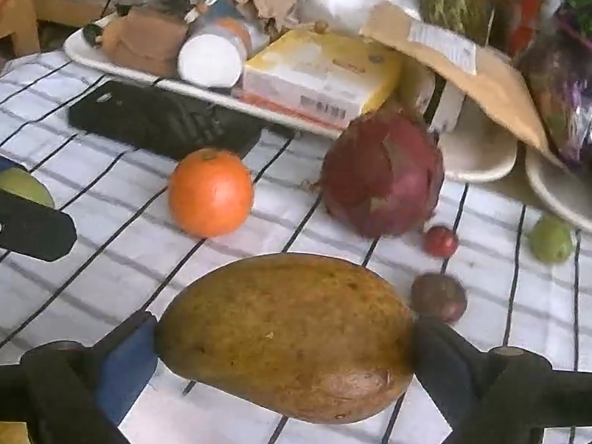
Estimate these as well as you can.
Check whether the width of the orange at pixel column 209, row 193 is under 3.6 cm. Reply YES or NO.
NO
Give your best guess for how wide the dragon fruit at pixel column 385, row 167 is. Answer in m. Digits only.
0.071
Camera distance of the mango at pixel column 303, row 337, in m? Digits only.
0.128
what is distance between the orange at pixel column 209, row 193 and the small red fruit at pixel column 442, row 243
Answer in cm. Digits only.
14.4
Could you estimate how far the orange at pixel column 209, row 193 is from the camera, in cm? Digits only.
30.4
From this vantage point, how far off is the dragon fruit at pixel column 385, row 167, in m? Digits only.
0.306
